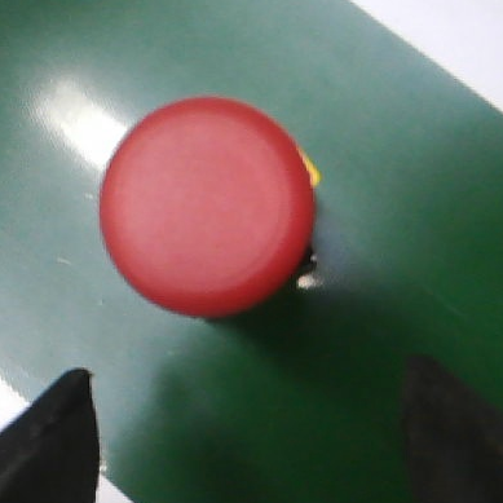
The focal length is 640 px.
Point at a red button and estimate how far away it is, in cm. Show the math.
Position in the image: (208, 207)
Edge pixels: (159, 304), (256, 110)
Apparent span = sqrt((256 - 159)**2 + (304 - 110)**2) = 217 px
Real span ~ 3.5 cm
Distance from the camera = focal length * real span / apparent span = 640 * 3.5 / 217 = 10.3 cm
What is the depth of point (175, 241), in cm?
10.1
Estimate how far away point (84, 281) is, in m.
0.182
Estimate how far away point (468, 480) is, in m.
0.087
